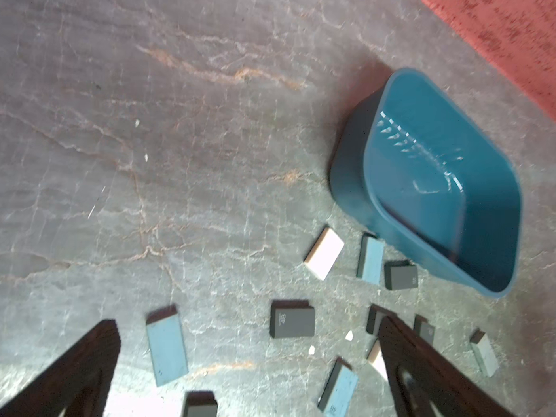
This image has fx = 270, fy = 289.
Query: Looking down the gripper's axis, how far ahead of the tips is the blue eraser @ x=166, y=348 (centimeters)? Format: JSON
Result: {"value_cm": 6.7}
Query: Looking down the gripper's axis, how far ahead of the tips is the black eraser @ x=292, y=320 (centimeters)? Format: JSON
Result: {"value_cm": 10.5}
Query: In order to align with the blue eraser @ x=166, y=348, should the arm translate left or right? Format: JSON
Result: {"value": "left"}
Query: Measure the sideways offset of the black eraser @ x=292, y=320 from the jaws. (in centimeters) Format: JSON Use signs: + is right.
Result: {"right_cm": 4.1}
